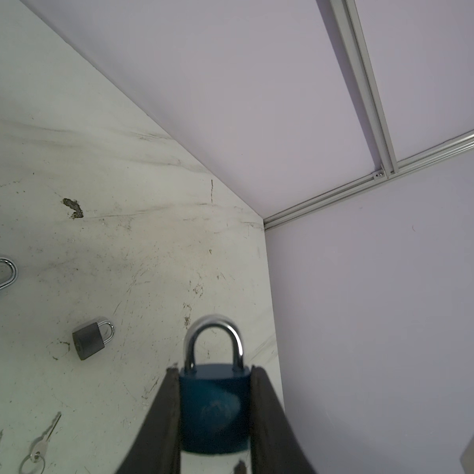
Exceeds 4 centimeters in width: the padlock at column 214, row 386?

no

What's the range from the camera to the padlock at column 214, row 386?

About 8.7 centimeters.

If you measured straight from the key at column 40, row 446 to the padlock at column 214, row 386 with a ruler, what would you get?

28.9 centimeters

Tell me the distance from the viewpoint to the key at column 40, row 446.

26.3 centimeters from the camera.

